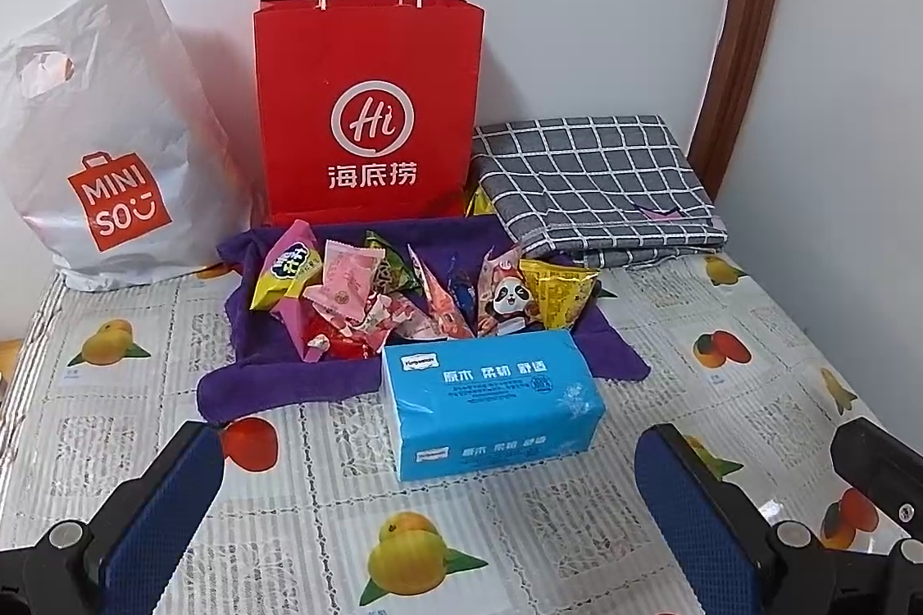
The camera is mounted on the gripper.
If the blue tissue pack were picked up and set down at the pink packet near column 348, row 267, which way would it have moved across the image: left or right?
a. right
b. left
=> b.
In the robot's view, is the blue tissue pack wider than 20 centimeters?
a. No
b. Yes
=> a.
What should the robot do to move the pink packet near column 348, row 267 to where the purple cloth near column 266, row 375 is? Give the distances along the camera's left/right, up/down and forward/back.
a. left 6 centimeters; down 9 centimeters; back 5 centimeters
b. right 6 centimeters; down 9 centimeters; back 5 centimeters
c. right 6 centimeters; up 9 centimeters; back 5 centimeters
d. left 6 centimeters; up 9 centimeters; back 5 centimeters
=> a.
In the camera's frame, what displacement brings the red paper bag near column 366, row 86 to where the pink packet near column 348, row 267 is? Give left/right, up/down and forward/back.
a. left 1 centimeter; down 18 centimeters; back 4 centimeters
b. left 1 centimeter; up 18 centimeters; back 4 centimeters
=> a.
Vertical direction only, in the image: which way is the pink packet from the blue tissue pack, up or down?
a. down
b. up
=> b.
